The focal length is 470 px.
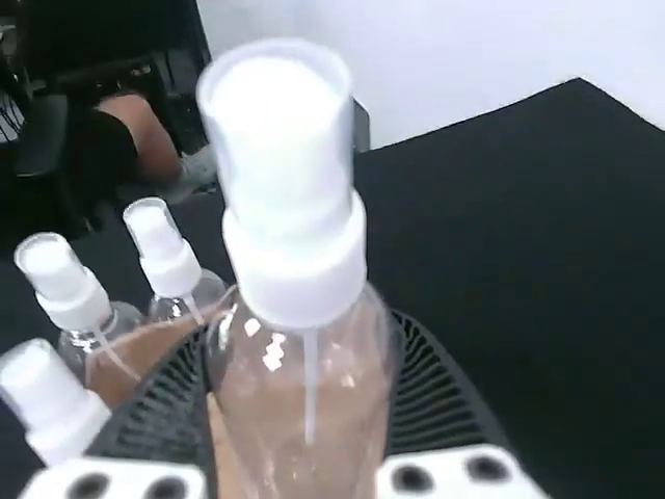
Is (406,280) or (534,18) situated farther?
(534,18)

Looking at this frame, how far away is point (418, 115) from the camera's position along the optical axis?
0.77 meters

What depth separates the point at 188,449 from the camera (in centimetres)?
8.4

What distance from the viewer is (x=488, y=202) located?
36.6 cm

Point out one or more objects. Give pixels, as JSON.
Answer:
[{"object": "bottle", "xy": [296, 353]}]

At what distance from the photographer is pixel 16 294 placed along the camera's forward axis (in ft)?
1.19

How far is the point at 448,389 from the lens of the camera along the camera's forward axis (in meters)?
0.10

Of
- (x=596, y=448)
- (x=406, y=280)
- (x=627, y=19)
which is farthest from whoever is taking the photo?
(x=627, y=19)

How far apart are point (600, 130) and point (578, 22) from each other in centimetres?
14.2

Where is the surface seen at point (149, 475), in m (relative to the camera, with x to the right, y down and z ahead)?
(-0.028, 0.037, 0.075)

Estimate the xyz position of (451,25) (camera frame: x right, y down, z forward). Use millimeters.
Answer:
(170, -295, 640)

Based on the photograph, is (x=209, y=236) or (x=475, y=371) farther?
(x=209, y=236)

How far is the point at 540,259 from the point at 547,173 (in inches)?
3.68

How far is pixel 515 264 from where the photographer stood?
324mm

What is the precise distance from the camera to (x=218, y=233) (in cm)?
38.1

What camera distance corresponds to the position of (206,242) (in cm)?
37.3

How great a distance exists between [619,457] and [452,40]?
564 millimetres

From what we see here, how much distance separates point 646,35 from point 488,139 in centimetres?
17.3
